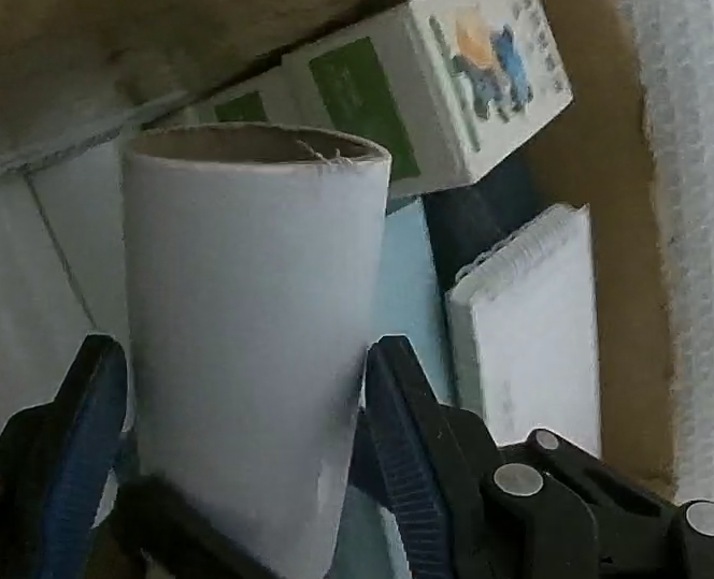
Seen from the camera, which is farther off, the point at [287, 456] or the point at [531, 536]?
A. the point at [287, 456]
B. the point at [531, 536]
A.
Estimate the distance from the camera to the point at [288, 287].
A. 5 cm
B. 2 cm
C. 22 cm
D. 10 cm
D.
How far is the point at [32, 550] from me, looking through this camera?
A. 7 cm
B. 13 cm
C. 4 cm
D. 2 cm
A.
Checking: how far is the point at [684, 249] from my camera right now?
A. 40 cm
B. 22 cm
B.
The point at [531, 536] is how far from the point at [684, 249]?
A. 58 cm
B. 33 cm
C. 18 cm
C.
